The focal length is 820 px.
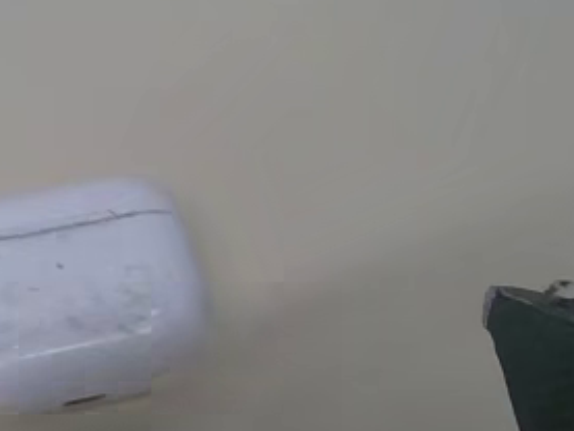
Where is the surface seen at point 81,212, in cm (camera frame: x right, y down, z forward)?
(-3.9, -0.1, 15.3)

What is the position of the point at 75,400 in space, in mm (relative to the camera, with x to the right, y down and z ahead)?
(-39, 34, 146)

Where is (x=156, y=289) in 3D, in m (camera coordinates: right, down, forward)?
(-0.024, 0.013, 0.146)

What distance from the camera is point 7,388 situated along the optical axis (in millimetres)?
133

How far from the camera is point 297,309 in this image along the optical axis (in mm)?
166

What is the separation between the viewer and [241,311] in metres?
0.166

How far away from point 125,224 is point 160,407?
0.035m

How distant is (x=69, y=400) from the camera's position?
138 millimetres

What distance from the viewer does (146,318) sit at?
5.64 inches

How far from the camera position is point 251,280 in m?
0.171

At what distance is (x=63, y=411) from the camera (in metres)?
0.149

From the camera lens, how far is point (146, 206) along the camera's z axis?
0.155 m

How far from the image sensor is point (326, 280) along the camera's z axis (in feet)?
0.559
